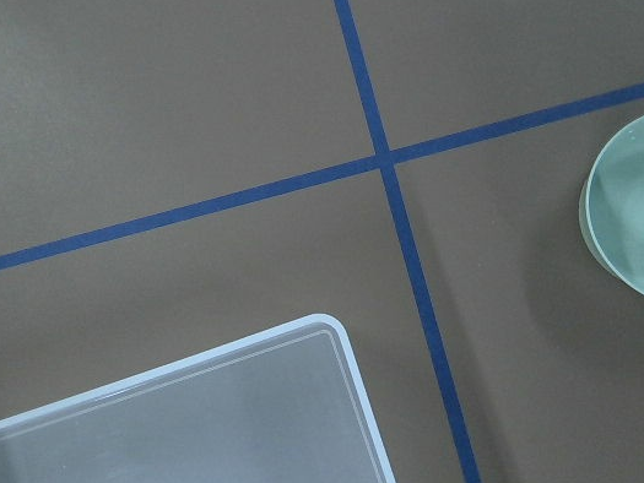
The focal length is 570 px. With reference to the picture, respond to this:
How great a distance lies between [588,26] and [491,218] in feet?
0.48

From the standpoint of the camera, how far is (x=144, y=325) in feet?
1.30

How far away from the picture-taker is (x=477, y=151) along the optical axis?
15.29 inches

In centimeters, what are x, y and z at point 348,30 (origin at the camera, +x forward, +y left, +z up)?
(39.9, -1.9, 14.9)

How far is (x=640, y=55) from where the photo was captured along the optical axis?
38.5cm

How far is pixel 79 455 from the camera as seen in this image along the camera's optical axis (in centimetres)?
39.2

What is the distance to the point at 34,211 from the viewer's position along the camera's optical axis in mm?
405

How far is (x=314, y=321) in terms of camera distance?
0.948ft

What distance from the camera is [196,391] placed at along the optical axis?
389 millimetres

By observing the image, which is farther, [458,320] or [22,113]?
[22,113]

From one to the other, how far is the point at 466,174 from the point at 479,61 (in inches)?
3.10

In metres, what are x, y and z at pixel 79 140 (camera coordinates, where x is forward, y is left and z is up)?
(0.406, 0.176, 0.073)

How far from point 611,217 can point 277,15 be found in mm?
266

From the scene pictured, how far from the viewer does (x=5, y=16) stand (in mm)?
416

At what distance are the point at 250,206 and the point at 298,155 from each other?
1.93 inches

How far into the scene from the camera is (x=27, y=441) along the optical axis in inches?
15.52

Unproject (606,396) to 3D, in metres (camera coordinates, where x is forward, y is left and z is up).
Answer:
(0.373, -0.181, -0.099)

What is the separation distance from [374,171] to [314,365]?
13.8cm

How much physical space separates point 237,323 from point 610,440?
0.25 m

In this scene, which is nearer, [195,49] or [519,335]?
[519,335]
